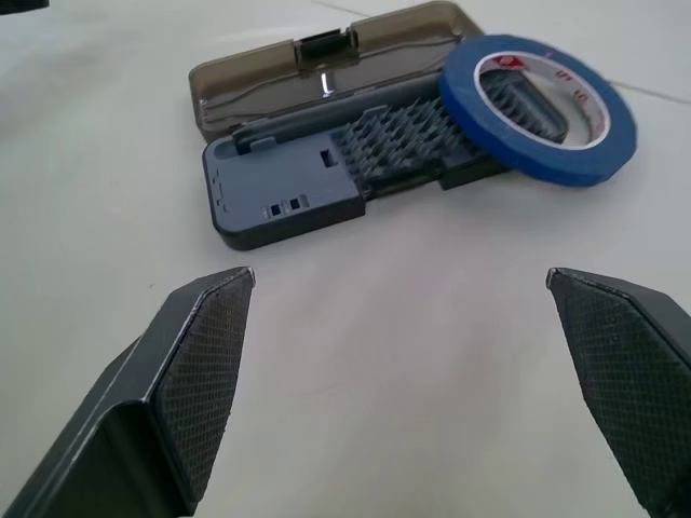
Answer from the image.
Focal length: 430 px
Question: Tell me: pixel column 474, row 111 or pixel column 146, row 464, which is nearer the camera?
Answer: Pixel column 146, row 464 is nearer.

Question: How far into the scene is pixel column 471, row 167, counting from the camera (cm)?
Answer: Approximately 21.9 cm.

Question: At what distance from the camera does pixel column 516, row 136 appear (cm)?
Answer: It's 20.8 cm away.

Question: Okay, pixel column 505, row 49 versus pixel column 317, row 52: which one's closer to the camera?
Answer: Pixel column 505, row 49 is closer.

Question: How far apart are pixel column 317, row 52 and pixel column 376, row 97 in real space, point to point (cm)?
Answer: Best guess: 8.0 cm.

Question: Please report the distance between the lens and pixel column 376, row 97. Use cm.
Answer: Its depth is about 25.3 cm.

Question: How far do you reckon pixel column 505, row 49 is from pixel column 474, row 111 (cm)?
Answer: About 6.9 cm apart.

